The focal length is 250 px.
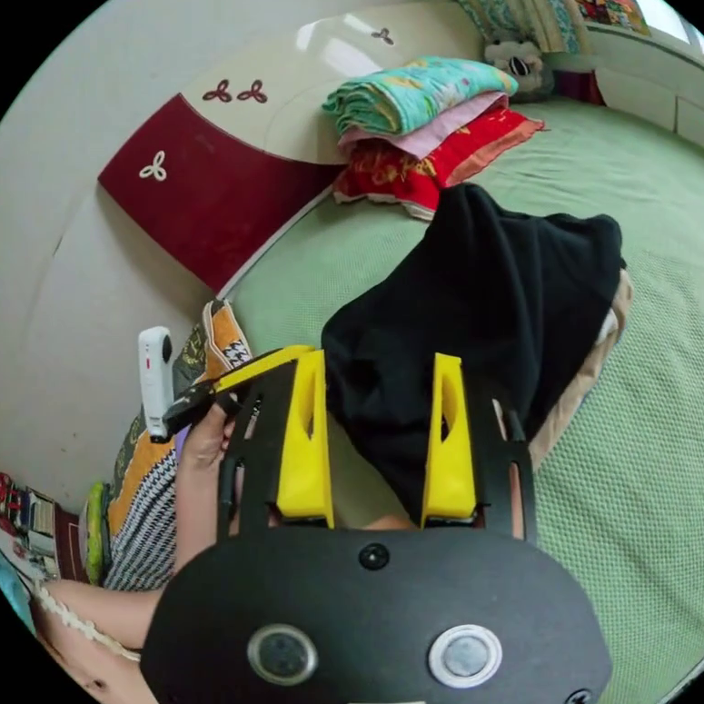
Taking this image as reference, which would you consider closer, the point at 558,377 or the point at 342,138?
the point at 558,377

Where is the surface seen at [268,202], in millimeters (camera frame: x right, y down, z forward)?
(-312, -537, 810)

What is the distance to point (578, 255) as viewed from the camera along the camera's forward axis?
0.209 m

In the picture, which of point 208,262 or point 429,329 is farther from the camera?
point 208,262

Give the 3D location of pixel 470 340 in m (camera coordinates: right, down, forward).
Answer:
(0.136, -0.015, 0.271)

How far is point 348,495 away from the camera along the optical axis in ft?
1.248

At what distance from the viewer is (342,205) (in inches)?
32.64

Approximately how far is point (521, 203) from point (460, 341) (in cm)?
49.0

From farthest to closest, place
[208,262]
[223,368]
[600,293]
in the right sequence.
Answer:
[208,262] > [223,368] > [600,293]

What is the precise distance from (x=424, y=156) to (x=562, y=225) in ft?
1.657

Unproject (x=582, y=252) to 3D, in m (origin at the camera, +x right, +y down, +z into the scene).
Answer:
(0.266, -0.123, 0.206)

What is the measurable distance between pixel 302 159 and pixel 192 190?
0.395m

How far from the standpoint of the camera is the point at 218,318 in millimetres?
784

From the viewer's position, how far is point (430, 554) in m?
0.042

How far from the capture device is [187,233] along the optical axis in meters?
0.741

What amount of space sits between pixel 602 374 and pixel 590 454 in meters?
0.111

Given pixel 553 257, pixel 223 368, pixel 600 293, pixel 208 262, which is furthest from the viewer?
pixel 208 262

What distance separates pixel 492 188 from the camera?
543 mm

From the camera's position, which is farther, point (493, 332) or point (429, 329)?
point (429, 329)

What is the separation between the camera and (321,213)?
2.835 feet

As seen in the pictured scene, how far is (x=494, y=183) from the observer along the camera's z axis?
1.804 ft

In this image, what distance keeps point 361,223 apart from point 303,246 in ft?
0.672

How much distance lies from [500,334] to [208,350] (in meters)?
0.779
